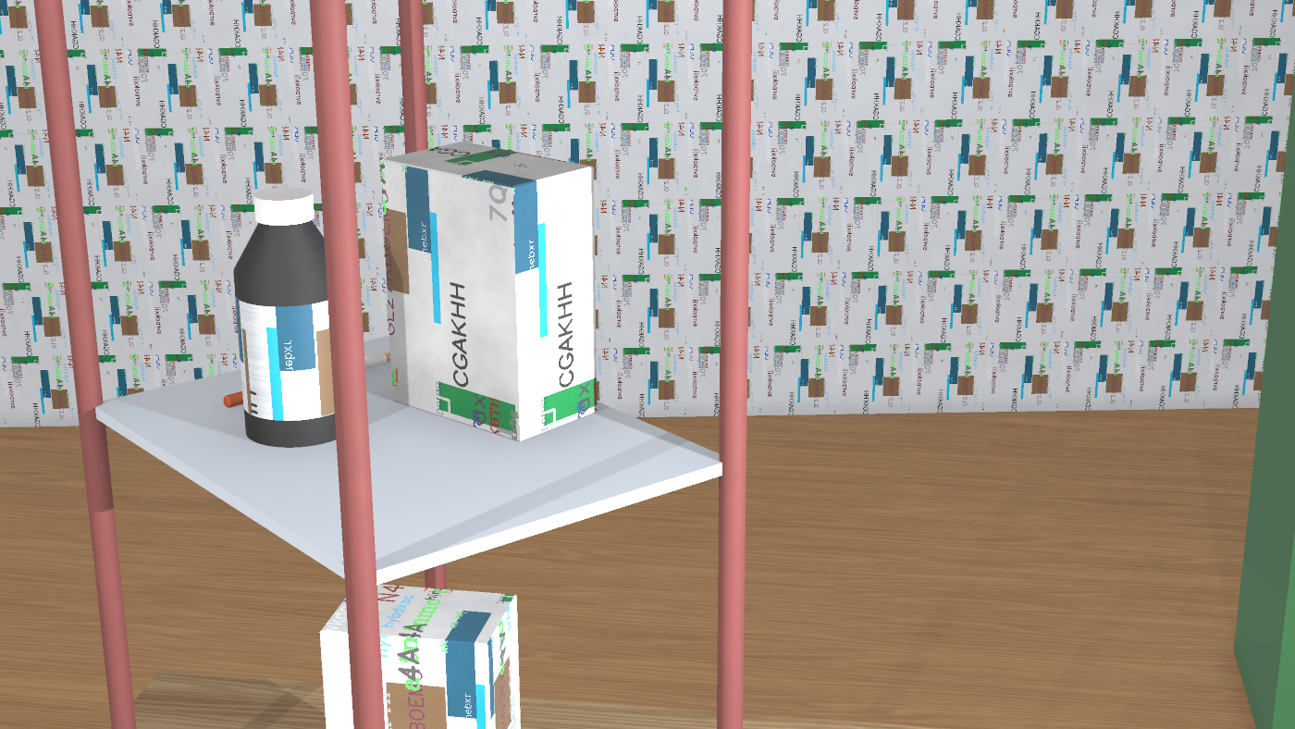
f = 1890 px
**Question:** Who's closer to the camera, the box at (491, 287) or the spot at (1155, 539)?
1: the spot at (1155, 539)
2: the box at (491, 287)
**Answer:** 2

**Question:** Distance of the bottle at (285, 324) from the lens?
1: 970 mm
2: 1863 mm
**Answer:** 1

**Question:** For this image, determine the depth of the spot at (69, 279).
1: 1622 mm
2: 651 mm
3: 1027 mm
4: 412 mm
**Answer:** 3

